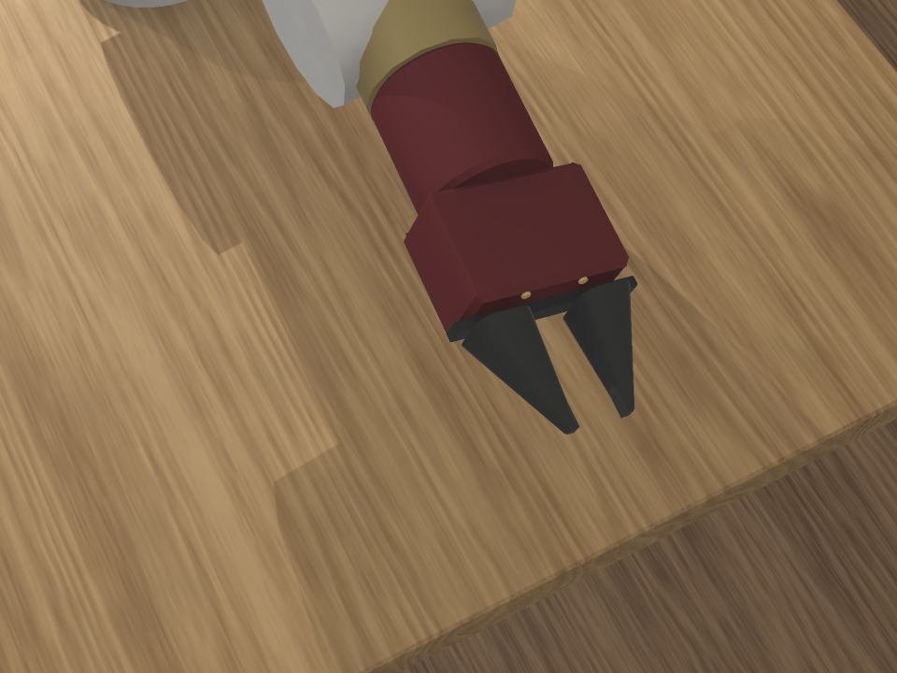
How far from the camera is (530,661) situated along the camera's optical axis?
1720 mm

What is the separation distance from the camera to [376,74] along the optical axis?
0.803m

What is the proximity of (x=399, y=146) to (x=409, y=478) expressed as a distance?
0.197 meters

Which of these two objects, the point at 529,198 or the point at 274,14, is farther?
the point at 274,14

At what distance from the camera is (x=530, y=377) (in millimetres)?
749

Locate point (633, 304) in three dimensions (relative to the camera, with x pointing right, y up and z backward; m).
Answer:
(0.111, 0.019, -0.932)

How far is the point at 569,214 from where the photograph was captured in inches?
30.95

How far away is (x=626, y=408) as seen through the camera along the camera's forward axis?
76.5 centimetres

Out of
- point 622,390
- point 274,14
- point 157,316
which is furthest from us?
point 157,316

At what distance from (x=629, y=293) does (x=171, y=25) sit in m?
0.424

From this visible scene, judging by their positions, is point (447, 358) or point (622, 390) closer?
point (622, 390)

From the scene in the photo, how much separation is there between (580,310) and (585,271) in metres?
0.020

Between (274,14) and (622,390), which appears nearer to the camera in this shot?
(622,390)

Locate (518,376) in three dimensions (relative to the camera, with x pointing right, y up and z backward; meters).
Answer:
(0.034, -0.019, -0.752)

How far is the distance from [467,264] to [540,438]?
174 millimetres

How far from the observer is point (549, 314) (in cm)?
78.5

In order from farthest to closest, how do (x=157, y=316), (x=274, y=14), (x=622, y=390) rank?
(x=157, y=316), (x=274, y=14), (x=622, y=390)

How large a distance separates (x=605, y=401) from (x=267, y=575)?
217 mm

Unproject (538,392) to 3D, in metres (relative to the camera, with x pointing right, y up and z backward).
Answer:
(0.043, -0.027, -0.749)

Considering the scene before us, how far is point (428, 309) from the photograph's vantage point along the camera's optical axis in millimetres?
934

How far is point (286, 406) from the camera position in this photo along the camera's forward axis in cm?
90.6

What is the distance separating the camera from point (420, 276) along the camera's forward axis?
79.0cm

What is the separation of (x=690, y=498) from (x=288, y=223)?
0.300 m
